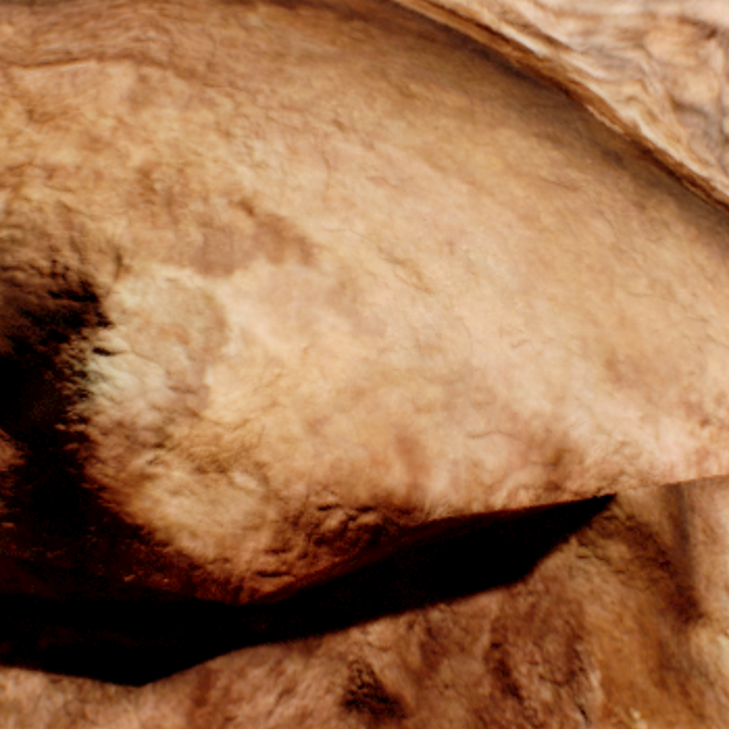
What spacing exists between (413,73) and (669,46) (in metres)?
1.68

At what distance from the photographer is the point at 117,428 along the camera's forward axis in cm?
271

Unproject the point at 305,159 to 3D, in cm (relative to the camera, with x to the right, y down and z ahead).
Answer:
(-25, -94, 303)

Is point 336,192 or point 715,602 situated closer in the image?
point 336,192

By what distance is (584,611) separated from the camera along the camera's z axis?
470 cm

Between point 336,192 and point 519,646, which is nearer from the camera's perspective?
point 336,192

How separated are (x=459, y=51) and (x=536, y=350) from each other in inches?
73.4

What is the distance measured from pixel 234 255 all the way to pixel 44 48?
1.79 meters

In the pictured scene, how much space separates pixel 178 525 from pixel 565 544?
9.66 feet

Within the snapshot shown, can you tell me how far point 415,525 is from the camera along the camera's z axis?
108 inches

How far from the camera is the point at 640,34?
378cm

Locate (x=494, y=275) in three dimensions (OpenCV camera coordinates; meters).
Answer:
(0.60, -0.40, 2.92)

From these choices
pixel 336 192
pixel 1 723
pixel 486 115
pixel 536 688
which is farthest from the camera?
pixel 1 723

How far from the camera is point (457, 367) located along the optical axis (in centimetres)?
279

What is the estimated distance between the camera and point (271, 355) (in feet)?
8.82

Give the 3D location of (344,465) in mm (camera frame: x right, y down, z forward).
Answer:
(-62, 396, 2731)

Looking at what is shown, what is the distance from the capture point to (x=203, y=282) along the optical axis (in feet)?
8.94

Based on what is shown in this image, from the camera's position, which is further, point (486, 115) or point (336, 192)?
point (486, 115)

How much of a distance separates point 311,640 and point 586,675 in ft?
6.36

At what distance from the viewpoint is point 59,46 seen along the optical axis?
3.52 metres

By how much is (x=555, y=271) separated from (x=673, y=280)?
0.65m

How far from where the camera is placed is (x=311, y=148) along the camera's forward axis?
3.06m

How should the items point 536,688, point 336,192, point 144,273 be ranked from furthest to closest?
point 536,688 → point 336,192 → point 144,273
